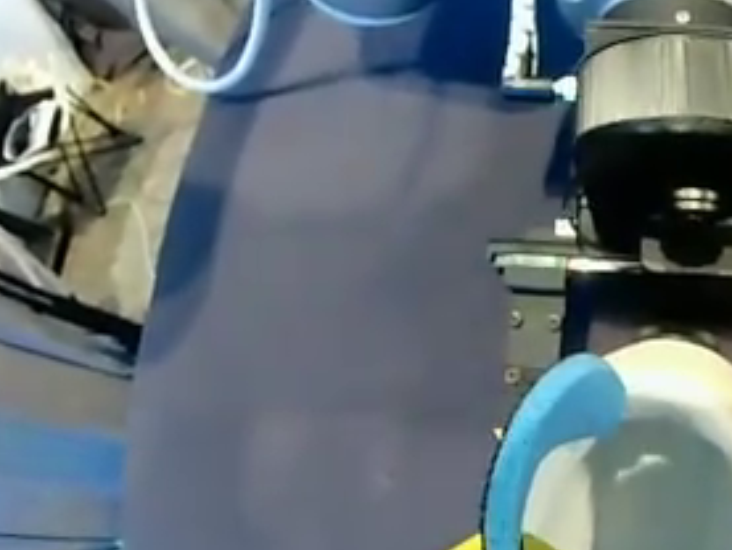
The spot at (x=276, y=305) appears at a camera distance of 13.2 in.
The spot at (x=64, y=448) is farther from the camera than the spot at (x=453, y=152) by 11.2 in.
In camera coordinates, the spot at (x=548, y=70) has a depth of 11.6 in.
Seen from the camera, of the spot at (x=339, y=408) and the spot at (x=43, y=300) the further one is the spot at (x=43, y=300).
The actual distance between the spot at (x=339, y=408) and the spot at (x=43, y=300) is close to 38.6 in.
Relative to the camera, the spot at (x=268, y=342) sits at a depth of 13.0 in.
